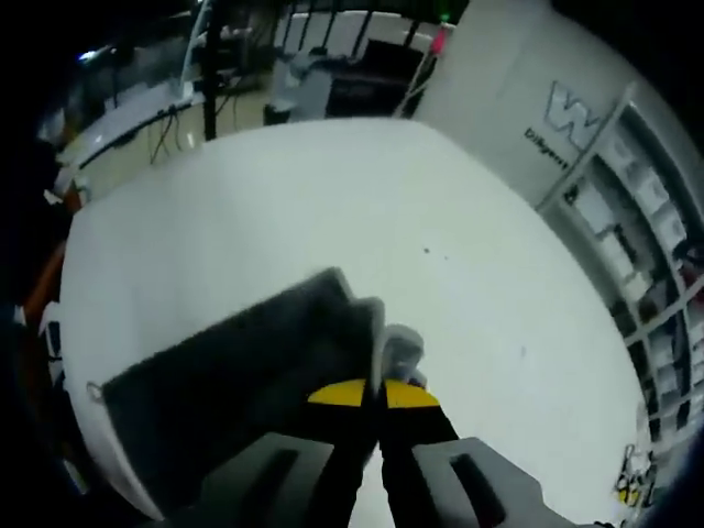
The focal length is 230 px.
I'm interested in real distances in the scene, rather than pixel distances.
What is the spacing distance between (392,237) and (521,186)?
2.348 m

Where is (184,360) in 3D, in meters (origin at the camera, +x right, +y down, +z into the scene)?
(-0.178, 0.084, 0.165)

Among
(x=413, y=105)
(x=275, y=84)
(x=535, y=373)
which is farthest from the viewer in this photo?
(x=413, y=105)

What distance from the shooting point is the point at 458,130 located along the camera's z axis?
1936 mm

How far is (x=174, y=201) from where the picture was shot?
0.867ft

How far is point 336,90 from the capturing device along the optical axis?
149.1cm

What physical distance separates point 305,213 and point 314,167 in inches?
5.14

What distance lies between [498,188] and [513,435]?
678 millimetres

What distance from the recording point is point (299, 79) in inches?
58.92

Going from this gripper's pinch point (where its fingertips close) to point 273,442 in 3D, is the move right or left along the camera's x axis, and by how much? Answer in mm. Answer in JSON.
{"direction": "left", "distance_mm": 40}

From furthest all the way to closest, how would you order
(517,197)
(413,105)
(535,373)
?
(413,105) → (517,197) → (535,373)

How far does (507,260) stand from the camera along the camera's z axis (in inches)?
16.12

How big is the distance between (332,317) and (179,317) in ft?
0.568

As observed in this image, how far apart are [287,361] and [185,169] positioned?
15.81 inches

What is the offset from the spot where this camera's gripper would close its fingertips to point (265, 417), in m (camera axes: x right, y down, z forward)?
(-0.097, 0.066, 0.030)

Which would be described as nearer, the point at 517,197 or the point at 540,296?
the point at 540,296

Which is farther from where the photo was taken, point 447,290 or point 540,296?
point 540,296

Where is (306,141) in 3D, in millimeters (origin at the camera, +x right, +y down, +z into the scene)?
(-133, -293, 442)

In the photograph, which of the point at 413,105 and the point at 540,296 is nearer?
the point at 540,296

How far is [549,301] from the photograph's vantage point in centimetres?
38.6

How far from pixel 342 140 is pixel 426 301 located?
0.422 metres

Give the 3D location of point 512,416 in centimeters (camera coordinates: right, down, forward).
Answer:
(19.8, 19.3, 22.8)

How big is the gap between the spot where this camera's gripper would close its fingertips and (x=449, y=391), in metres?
0.156

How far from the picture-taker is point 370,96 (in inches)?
68.32

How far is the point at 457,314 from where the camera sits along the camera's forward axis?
29.7 cm

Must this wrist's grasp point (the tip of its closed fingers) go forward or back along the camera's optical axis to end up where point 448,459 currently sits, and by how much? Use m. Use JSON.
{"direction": "back", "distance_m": 0.078}

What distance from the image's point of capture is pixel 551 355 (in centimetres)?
30.7
